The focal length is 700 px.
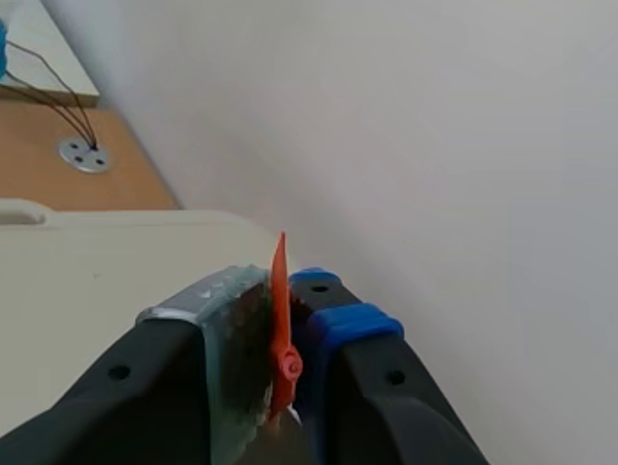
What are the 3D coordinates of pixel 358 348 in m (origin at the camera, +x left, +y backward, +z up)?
(-0.007, -0.100, -0.017)

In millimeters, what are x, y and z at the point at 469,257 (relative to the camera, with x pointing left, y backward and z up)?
(-160, -691, -25)

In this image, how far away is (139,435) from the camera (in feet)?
0.28

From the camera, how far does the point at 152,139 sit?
3.537 ft

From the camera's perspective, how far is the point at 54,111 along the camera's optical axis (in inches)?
41.90

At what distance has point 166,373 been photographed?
9.0 centimetres

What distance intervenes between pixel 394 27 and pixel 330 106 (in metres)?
0.12

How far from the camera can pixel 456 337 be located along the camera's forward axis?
708 mm

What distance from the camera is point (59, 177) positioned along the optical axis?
0.96 metres

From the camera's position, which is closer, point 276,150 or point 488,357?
point 488,357

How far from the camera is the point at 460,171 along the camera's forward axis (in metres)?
0.69

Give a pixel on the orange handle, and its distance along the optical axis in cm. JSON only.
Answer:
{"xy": [282, 303], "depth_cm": 12.2}

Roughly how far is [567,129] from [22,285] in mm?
460

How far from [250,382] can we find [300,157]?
741 millimetres

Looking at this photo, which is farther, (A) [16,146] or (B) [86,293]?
(A) [16,146]

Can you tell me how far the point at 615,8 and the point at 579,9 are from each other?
31 millimetres

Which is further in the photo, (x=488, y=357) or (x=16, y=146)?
(x=16, y=146)

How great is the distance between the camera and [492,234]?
0.67 meters
